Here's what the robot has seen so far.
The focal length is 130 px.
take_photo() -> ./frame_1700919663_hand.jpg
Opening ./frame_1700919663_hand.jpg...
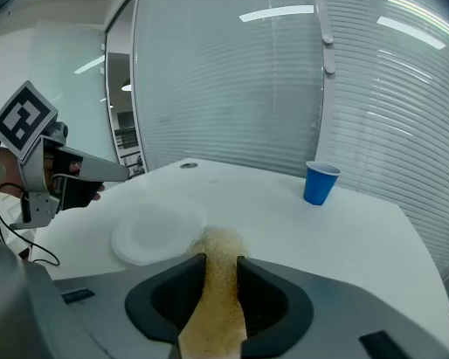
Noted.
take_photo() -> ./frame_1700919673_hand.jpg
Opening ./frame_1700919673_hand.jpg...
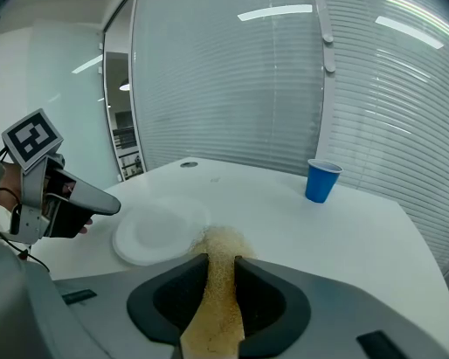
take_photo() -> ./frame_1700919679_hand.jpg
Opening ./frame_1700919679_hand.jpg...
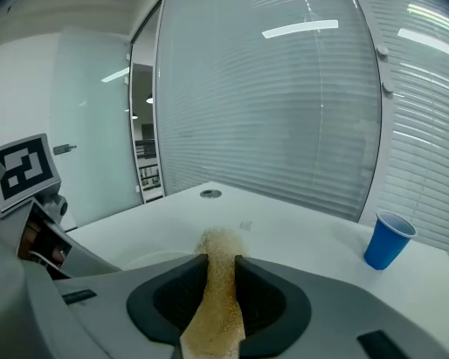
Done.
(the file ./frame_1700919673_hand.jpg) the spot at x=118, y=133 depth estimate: 167 cm
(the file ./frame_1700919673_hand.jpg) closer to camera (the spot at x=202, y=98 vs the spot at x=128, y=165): the spot at x=202, y=98
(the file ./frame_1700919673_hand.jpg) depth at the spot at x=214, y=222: 20 cm
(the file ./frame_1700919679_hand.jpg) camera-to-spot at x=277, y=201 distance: 34 cm
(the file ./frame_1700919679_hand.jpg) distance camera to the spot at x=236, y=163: 48 cm
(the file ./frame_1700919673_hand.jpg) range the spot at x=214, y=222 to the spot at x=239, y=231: 4 cm
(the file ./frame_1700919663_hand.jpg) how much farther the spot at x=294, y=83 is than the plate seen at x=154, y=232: 14 cm
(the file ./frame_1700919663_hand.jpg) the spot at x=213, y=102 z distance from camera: 49 cm
